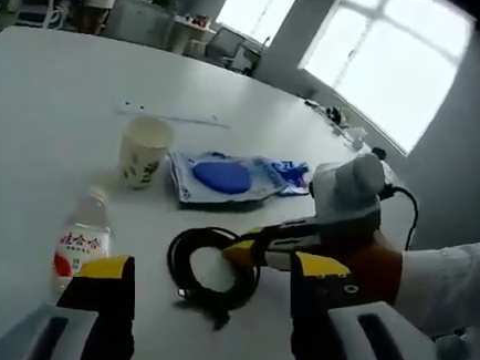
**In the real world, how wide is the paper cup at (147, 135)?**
roughly 5.2 centimetres

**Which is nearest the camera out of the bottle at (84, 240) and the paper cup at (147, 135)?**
the bottle

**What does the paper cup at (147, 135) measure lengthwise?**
roughly 9.4 centimetres

